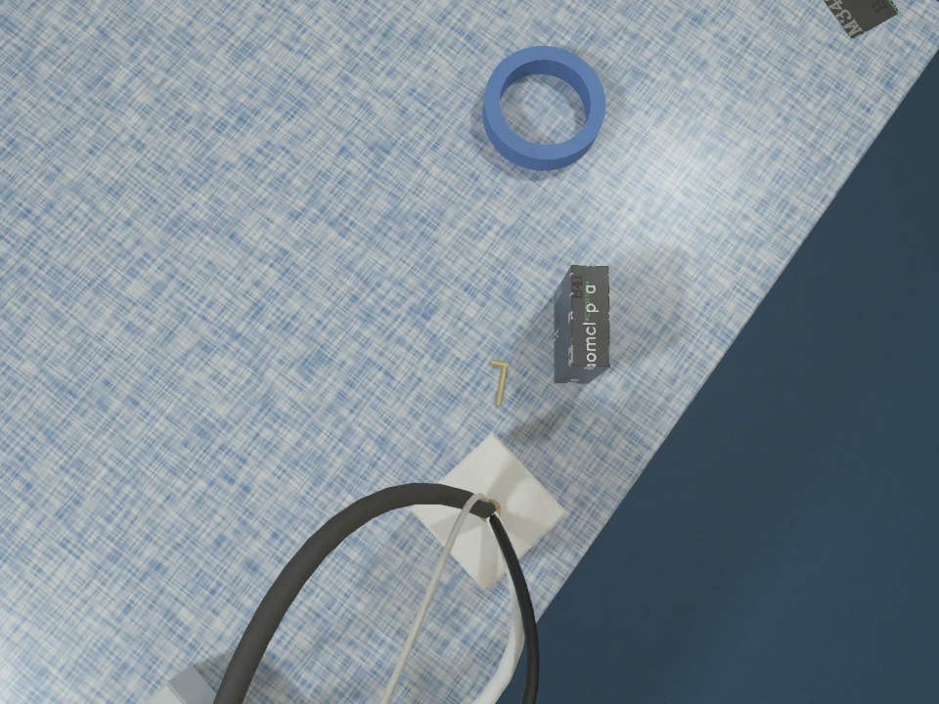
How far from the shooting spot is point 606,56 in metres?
0.738

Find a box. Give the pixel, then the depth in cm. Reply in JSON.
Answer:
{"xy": [582, 325], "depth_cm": 60.6}

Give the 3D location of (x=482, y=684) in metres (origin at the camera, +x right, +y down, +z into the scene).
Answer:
(0.010, 0.252, 0.639)

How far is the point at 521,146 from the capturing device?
0.693 m

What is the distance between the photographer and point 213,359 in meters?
0.674

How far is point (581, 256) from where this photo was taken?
2.310ft

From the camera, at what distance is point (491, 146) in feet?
2.355

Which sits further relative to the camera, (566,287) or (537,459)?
(537,459)

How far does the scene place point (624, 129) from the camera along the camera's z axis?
2.384ft

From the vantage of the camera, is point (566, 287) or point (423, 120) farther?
point (423, 120)

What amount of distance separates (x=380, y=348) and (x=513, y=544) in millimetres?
210

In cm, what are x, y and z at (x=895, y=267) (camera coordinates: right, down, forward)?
(69.6, -13.8, 138.3)

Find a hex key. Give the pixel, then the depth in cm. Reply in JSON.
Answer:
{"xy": [501, 380], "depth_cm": 67.8}

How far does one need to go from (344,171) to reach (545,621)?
80.7 cm

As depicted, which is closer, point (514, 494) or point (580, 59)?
point (514, 494)

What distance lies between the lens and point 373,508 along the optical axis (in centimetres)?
44.1

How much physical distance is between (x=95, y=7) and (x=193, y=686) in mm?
560

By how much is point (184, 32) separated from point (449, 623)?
1.761 ft

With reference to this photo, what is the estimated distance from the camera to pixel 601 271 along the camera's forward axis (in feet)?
2.013
